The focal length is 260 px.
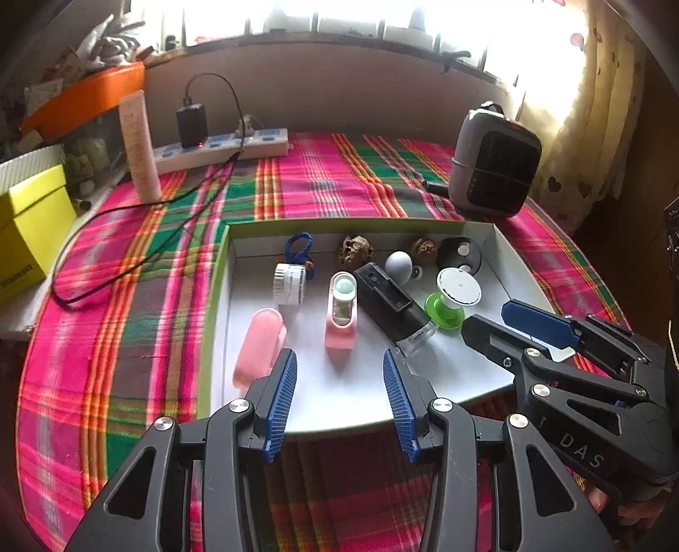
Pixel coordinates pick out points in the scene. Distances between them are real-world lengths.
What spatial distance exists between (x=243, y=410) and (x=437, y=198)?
310mm

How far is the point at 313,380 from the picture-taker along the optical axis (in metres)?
0.147

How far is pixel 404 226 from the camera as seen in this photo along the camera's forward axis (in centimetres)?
20.7

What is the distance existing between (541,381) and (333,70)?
0.582m

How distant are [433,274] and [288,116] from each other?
45.9 centimetres

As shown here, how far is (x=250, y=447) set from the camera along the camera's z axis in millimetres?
63

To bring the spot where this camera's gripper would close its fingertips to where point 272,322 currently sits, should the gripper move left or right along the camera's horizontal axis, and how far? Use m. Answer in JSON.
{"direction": "left", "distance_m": 0.037}

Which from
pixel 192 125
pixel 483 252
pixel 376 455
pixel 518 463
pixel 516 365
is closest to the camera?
pixel 518 463

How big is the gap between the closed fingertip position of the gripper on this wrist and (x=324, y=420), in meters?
0.039

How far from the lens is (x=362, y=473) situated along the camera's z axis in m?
0.115

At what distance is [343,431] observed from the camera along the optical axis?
4.07 inches

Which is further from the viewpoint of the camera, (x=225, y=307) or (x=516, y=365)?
(x=225, y=307)

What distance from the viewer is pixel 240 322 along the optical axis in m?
0.166

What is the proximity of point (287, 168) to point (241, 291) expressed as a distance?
213mm

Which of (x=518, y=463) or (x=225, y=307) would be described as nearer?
(x=518, y=463)

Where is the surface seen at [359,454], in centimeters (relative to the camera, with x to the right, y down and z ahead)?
(1.1, 9.0, 12.2)

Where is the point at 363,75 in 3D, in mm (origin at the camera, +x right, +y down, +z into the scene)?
(49, -442, 407)

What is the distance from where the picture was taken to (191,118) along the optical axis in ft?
0.925

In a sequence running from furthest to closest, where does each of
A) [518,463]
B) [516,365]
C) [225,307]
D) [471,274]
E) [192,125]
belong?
[192,125] > [471,274] > [225,307] > [516,365] > [518,463]

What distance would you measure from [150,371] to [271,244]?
0.132 metres

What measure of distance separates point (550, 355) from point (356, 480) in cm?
11.6

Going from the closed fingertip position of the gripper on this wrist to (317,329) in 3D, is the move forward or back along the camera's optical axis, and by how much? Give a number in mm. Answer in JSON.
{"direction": "forward", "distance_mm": 38}

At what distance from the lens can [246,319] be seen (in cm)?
16.7

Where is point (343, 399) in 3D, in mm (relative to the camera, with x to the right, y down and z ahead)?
(2, 64, 141)

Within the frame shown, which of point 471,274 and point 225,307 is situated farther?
point 471,274

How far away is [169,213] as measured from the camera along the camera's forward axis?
241 millimetres

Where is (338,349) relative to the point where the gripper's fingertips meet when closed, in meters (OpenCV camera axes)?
(0.000, 0.003, 0.031)
